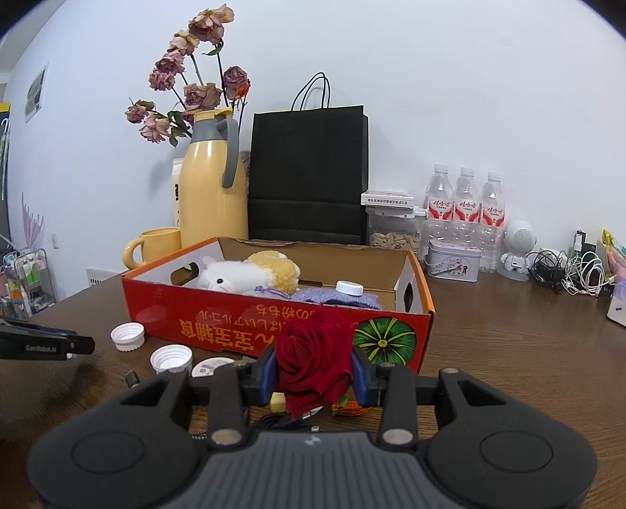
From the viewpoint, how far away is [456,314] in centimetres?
37.7

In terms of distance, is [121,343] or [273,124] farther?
[273,124]

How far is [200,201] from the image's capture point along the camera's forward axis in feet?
1.603

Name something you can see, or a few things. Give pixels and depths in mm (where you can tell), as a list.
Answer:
- purple pouch [337,300]
- red cardboard box [235,317]: 256 mm

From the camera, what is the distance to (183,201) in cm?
50.4

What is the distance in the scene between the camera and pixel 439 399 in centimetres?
8.0

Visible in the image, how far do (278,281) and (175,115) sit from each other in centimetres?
57.1

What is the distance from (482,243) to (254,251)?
1.565 ft

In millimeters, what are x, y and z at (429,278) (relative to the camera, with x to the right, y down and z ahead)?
(221, -8, 526)

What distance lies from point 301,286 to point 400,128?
440 millimetres

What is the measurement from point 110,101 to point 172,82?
0.571m

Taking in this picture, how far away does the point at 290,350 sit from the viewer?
0.118 m

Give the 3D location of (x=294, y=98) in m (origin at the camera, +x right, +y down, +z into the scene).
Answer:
(-0.047, -0.458, 0.622)

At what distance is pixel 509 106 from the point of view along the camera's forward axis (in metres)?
0.476

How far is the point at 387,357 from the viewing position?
0.769ft

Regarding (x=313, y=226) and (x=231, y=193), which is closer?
(x=231, y=193)

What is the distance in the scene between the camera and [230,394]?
7.5 cm

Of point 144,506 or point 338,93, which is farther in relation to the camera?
point 338,93
